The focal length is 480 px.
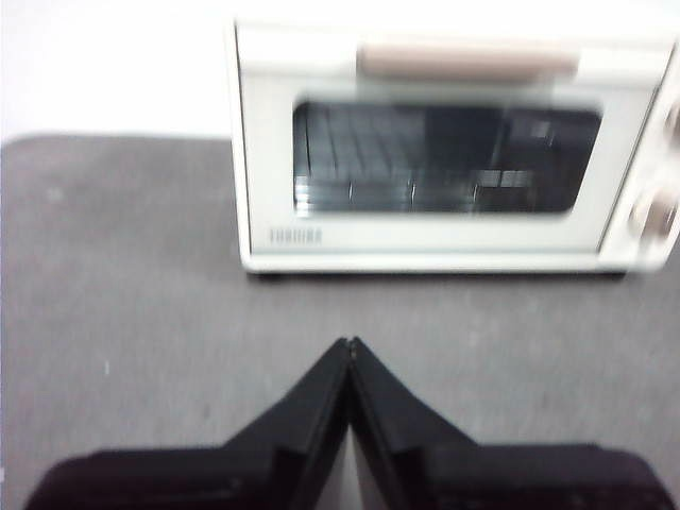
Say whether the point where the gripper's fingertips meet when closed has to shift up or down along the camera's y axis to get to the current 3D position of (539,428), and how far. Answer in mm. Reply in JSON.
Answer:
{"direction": "down", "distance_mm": 78}

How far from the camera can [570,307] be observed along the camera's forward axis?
16.37 inches

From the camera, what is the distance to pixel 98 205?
21.16 inches

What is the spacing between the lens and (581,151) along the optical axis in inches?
14.29

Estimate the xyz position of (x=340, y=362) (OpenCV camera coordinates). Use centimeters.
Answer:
(-0.2, 2.5, 11.2)

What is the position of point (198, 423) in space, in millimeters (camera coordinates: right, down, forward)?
(-89, 100, 289)

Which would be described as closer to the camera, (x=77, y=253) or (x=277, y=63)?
(x=277, y=63)

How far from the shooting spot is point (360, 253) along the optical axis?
1.293ft

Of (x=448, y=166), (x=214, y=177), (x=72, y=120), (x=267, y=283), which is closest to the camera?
(x=448, y=166)

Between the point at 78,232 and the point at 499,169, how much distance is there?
40.3 centimetres

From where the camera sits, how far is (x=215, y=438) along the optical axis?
281mm

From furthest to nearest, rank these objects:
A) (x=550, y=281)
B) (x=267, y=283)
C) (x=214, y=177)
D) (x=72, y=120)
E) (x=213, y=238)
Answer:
(x=72, y=120) > (x=214, y=177) > (x=213, y=238) > (x=550, y=281) > (x=267, y=283)

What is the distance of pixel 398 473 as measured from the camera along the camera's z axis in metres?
0.066

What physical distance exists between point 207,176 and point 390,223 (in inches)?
13.02

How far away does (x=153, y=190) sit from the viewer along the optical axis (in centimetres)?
57.9

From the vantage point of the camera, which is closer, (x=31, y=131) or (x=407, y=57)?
(x=407, y=57)

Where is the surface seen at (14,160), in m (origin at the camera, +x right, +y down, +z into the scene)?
(-0.440, -0.125, 0.639)

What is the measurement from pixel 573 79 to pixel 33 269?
17.98 inches

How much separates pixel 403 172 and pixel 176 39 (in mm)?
494

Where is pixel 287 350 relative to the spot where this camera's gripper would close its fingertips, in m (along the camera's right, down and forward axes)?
(-0.045, 0.039, 0.226)

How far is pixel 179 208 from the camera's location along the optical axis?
0.539 metres

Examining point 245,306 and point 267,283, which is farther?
point 267,283

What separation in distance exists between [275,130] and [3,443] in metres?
0.249

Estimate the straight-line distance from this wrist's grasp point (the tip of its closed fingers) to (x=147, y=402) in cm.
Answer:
22.7

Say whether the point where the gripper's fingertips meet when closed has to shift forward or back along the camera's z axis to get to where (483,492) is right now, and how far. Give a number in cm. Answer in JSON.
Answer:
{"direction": "back", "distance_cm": 7.2}

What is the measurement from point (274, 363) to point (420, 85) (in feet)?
0.705

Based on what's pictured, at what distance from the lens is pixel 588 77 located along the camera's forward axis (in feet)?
1.086
